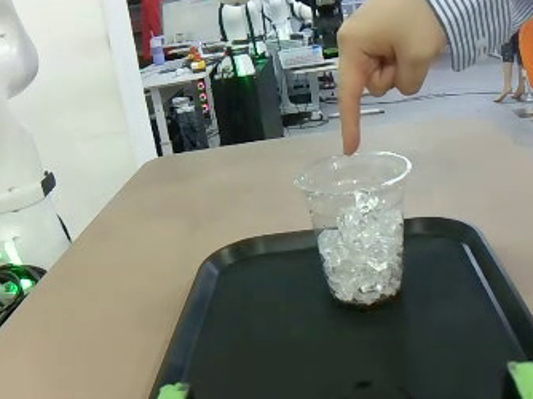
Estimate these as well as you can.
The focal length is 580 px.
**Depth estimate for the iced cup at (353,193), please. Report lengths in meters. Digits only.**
0.400

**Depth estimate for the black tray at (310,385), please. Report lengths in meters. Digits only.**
0.362

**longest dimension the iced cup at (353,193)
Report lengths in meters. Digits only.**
0.111

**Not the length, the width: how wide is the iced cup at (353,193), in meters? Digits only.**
0.068

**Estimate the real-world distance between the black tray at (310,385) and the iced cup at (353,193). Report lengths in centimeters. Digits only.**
13.3

